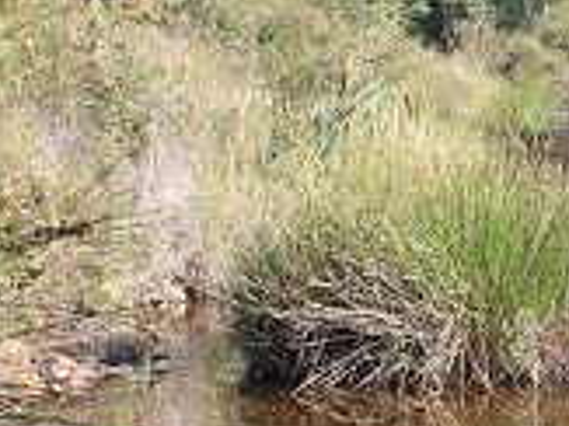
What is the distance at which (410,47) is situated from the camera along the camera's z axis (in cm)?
2488

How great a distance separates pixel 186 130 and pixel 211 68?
2754 mm

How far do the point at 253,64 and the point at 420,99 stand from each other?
4.46 ft

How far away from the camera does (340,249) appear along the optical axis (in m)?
9.39

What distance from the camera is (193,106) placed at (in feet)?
46.3

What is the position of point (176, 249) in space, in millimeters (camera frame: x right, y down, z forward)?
(-539, 188, 11976)

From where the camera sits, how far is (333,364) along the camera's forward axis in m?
9.38

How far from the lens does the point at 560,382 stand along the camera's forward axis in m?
9.36

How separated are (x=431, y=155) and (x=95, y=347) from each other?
169 cm

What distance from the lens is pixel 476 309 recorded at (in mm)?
9242

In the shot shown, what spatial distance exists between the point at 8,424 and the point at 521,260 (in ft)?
16.7

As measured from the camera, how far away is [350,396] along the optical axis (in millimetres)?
9276

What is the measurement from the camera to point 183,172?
41.0 ft

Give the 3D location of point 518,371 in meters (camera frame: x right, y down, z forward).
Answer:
(0.95, 0.65, 9.34)

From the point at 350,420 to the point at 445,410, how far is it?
0.41 meters

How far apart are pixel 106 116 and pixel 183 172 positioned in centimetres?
59

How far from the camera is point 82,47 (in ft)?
42.9

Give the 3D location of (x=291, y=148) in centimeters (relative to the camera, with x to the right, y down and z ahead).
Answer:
(4, -36, 1278)
